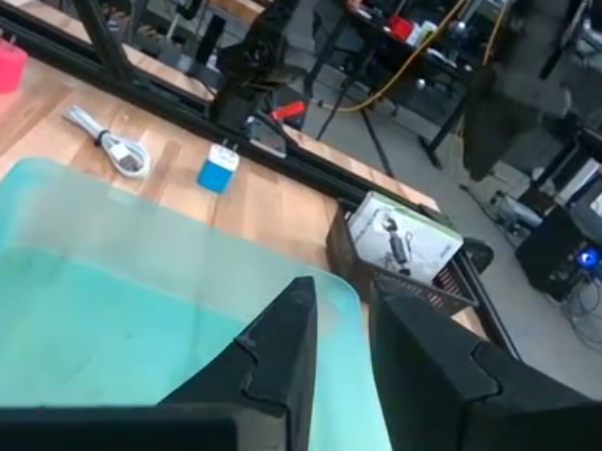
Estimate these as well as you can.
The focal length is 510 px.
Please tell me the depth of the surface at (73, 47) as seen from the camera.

About 0.607 meters

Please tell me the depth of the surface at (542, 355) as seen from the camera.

About 2.525 meters

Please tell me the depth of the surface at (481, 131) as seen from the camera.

About 0.453 meters

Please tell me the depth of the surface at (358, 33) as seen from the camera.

About 3.900 meters

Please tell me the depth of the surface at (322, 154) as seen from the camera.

About 0.772 meters

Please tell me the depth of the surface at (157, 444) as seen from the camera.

About 0.034 meters

